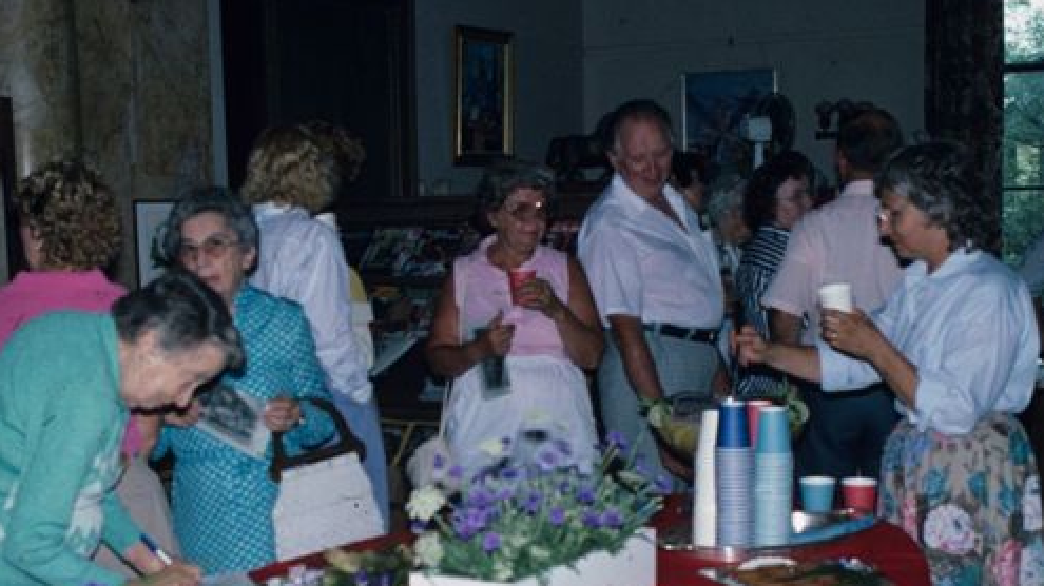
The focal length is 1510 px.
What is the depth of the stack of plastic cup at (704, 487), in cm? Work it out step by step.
Opposite edges: (705, 409), (704, 550)
True size ≈ 31.4 cm
Apparent size = √((705 - 704)² + (550 - 409)²) = 141 px
Depth = focal length · true size / apparent size = 1510 · 31.4 / 141 = 336.3 cm
